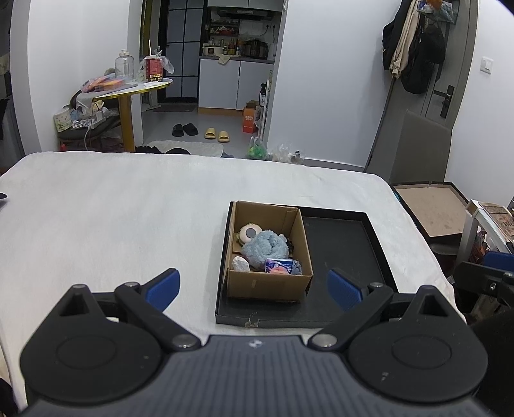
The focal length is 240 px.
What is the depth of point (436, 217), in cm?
75.4
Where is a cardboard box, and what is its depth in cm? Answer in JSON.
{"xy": [284, 220], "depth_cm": 56.3}
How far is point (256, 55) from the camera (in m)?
2.44
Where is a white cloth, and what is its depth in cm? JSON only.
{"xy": [102, 220], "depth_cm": 57.7}
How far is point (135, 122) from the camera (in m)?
1.69
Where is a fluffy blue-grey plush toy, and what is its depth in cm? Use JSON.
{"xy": [266, 245], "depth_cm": 48.0}
